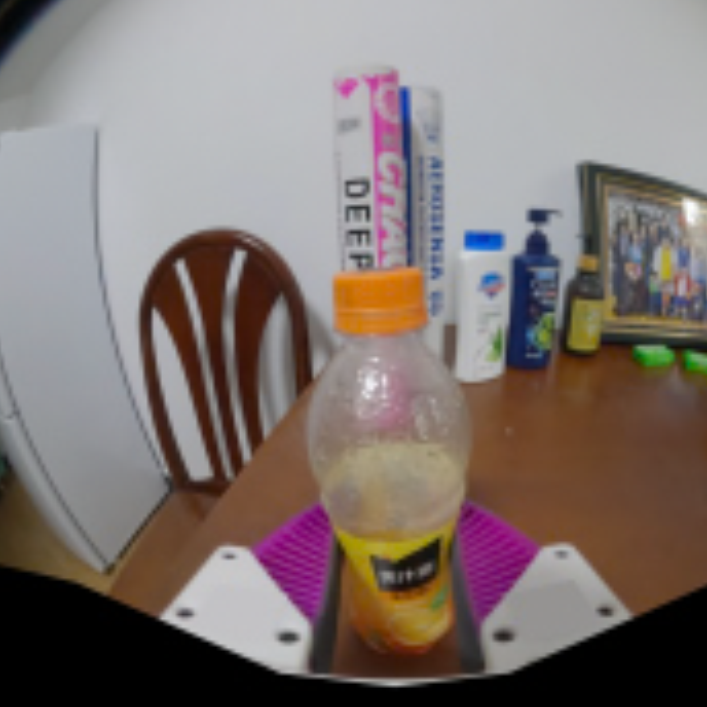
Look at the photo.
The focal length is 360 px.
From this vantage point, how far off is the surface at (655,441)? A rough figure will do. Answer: roughly 298 mm
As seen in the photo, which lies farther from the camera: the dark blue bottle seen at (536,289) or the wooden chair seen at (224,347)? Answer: the wooden chair
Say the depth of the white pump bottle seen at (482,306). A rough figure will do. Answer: roughly 446 mm
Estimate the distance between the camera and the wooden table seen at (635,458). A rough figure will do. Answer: roughly 285 mm
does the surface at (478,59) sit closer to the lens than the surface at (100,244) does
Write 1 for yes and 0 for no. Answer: 1
